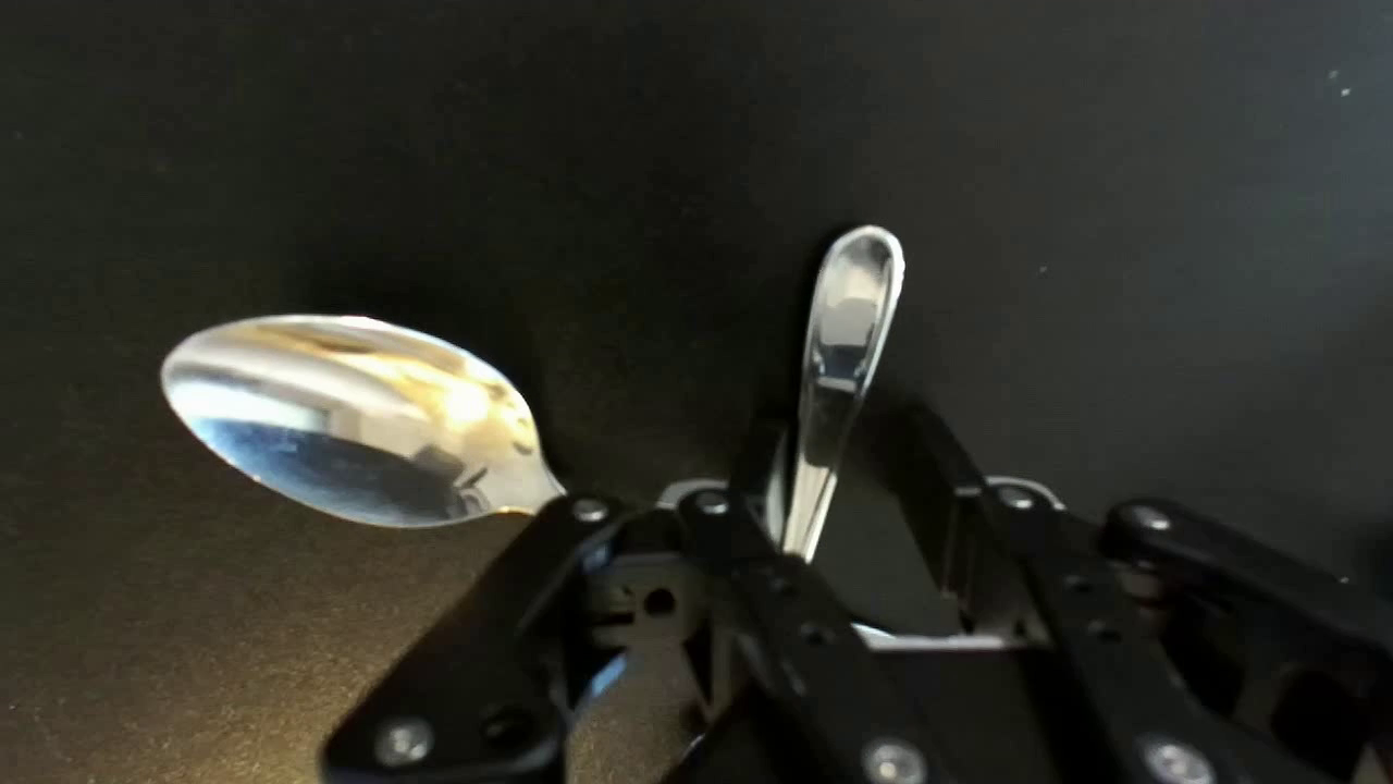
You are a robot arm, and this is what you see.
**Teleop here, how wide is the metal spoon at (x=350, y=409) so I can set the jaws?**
3.5 centimeters

